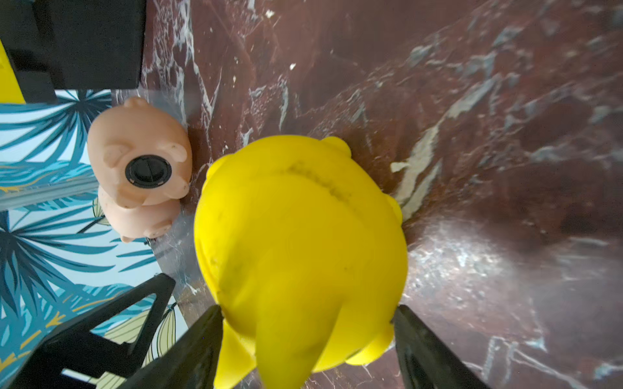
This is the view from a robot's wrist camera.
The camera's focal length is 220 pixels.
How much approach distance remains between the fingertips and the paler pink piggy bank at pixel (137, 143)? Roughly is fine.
Around 16 centimeters forward.
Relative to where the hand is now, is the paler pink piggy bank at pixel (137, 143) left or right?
Looks like left.
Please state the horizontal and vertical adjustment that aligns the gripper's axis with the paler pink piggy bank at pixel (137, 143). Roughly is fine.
Go 18 centimeters left and 3 centimeters up.
